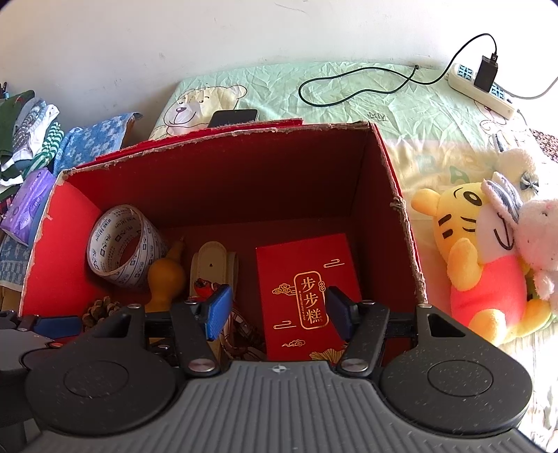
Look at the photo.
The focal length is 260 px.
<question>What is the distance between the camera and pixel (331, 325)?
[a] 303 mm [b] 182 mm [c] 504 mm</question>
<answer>b</answer>
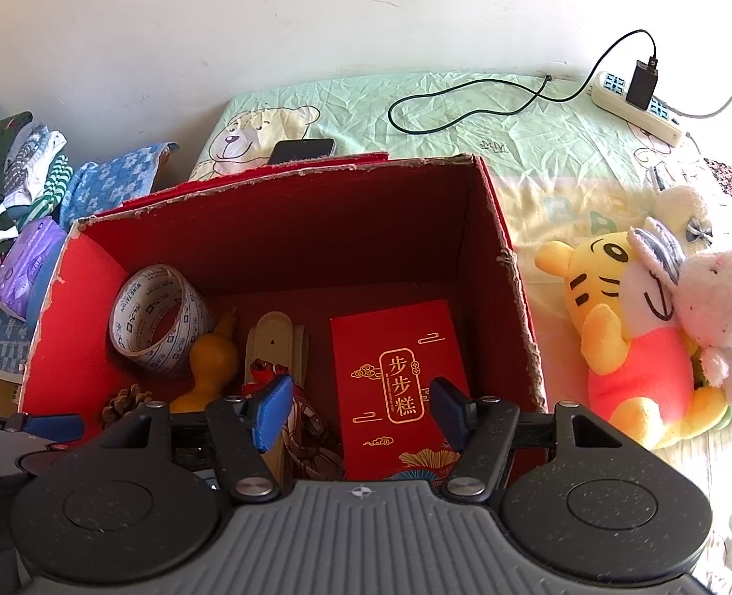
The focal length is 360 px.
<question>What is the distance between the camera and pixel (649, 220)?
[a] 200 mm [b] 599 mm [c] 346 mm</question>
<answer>a</answer>
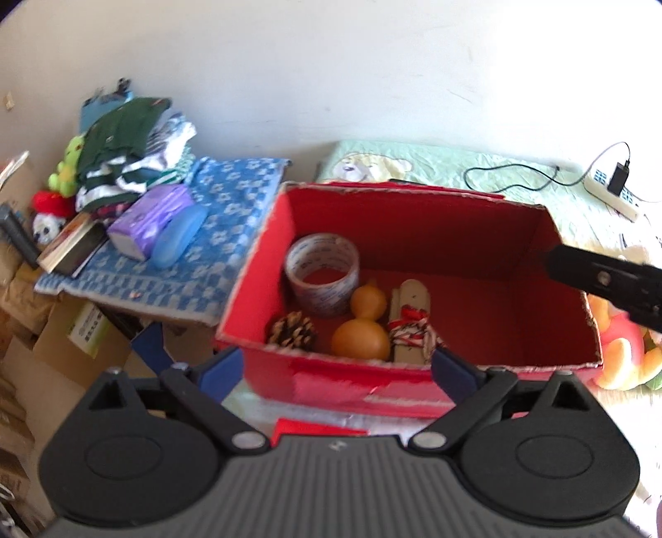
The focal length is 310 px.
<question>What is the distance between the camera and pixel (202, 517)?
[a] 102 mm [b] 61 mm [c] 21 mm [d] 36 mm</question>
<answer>d</answer>
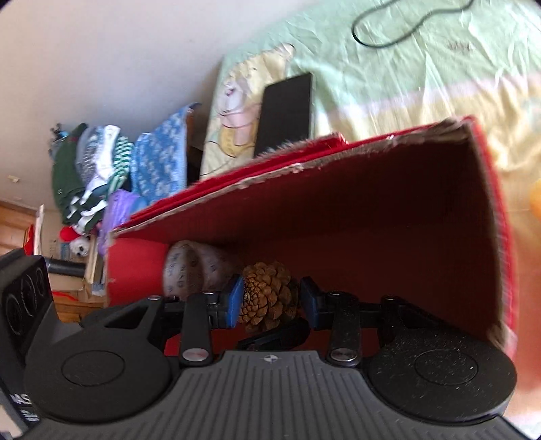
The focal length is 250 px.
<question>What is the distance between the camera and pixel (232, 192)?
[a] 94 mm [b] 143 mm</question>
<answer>b</answer>
